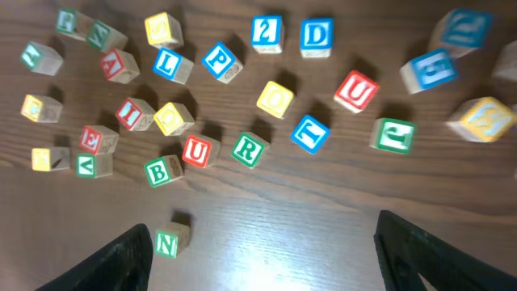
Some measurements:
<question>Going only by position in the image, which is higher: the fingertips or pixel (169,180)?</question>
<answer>Pixel (169,180)</answer>
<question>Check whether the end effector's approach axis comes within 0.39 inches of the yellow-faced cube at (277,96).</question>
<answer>No</answer>
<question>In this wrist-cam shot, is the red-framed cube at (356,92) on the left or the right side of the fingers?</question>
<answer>right</answer>
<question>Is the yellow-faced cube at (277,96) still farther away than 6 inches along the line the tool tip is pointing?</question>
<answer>Yes</answer>
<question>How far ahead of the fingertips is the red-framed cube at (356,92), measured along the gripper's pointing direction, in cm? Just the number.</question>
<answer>18.0</answer>
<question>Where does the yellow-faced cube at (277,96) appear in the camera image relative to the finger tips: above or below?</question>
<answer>Above</answer>
